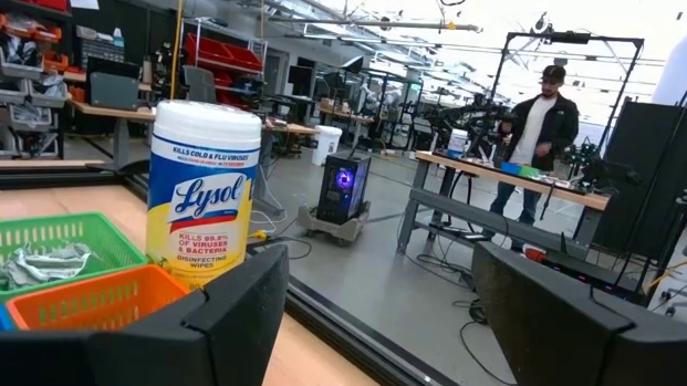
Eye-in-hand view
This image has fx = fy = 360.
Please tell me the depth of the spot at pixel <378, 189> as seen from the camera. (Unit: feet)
Close to 14.1 ft.
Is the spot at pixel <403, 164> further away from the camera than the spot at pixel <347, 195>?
yes
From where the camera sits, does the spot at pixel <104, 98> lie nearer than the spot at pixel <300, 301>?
no
